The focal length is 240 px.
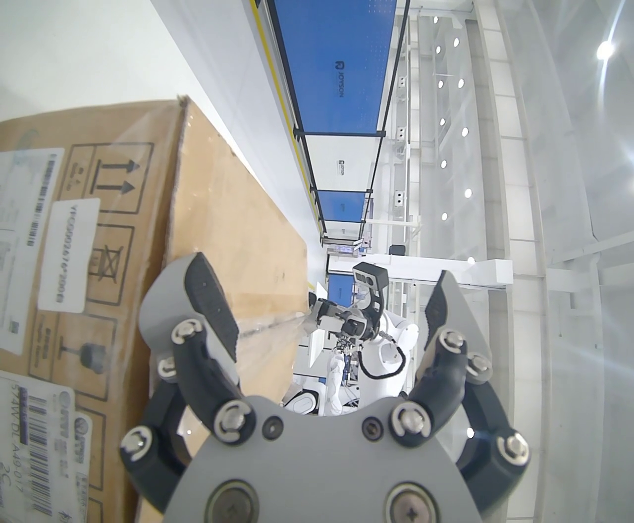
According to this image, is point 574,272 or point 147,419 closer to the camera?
point 147,419

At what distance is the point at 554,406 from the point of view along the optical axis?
12.056 ft

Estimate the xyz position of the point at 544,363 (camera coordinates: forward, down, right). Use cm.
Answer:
(395.6, 182.3, 393.0)

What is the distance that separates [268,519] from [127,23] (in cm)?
38.1

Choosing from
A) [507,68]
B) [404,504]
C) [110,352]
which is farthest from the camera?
[507,68]

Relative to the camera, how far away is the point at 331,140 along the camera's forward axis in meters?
2.99

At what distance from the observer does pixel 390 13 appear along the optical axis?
1655 millimetres

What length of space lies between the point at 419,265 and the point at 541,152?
9.918 ft

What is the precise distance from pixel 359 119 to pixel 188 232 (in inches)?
119.22

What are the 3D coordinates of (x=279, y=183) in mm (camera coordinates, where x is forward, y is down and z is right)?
(2582, -862, -484)

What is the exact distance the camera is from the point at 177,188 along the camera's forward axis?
0.09 meters

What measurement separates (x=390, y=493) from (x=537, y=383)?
19.032 ft

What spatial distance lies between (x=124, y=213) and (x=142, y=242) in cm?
1.4

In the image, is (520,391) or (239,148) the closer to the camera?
(239,148)

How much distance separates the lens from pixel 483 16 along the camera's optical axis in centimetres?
475.2

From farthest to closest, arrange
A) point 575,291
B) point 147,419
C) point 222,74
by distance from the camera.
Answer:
1. point 575,291
2. point 222,74
3. point 147,419

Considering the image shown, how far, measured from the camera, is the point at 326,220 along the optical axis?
525.7cm

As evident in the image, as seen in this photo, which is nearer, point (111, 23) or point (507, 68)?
point (111, 23)

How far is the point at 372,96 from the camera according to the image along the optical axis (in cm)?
235.2

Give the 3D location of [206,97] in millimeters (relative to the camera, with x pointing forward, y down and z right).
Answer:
(344, -247, -177)

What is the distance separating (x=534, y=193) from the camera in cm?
421.4

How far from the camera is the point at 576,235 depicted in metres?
3.47

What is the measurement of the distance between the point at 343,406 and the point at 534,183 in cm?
521.1
